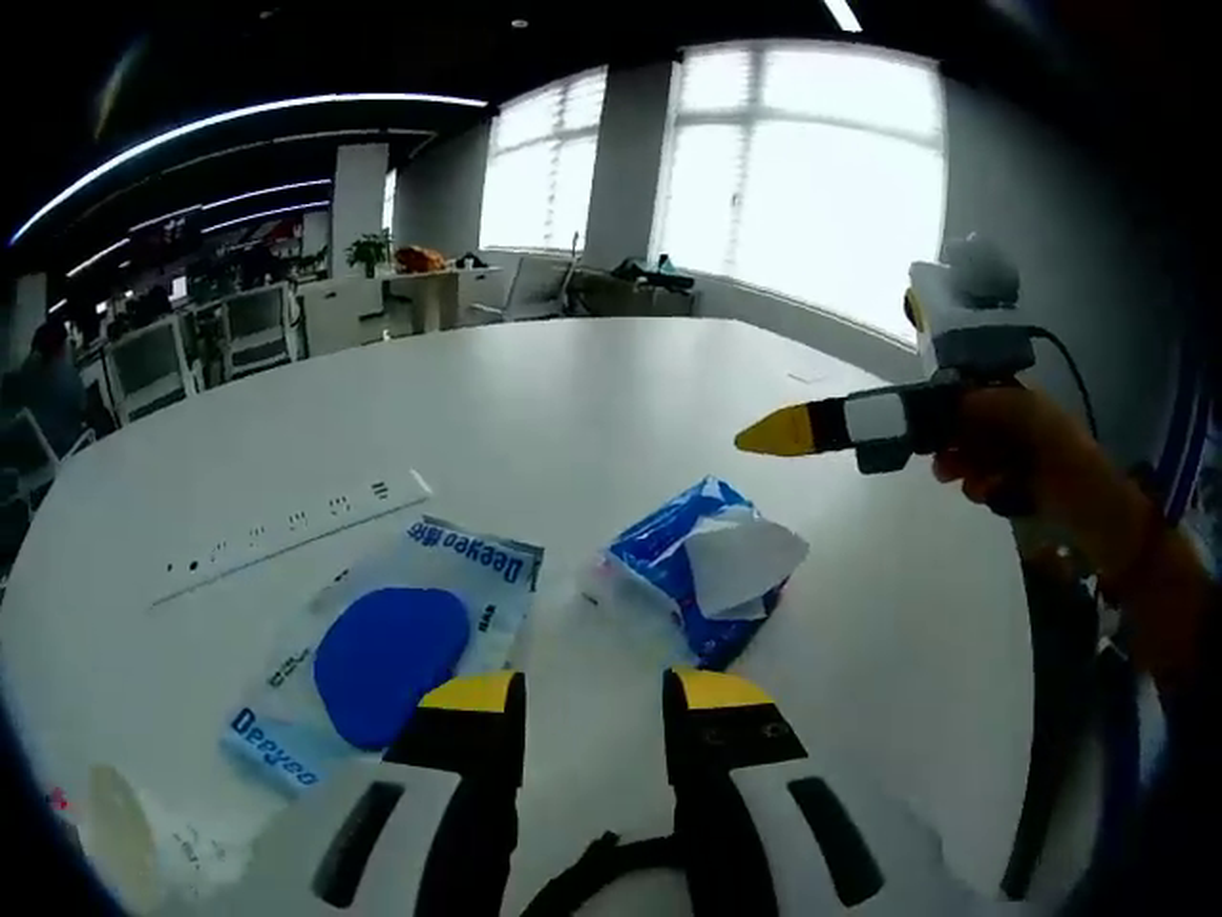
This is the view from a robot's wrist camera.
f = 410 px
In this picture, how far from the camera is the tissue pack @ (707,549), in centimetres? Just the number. 21.7
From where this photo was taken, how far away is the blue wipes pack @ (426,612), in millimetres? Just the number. 214
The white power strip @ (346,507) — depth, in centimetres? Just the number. 30.1
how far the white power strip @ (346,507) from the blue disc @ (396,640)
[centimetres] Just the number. 16.9
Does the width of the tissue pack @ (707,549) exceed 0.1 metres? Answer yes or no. No.
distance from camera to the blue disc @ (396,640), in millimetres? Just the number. 192
